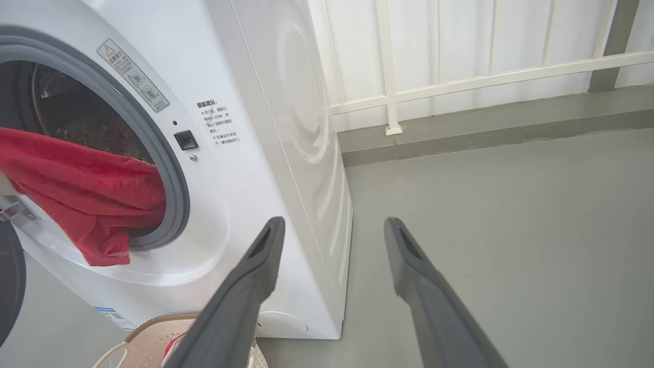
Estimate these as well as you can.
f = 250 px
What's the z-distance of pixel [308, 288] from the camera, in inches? The camera is 15.2 in from pixel [308, 288].
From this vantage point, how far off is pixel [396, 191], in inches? Somewhere near 33.2 in.
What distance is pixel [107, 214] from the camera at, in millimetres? Roughly 349 mm.
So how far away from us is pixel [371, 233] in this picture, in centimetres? Somewhere near 71.0 cm.
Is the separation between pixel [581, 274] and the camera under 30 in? yes
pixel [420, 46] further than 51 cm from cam yes
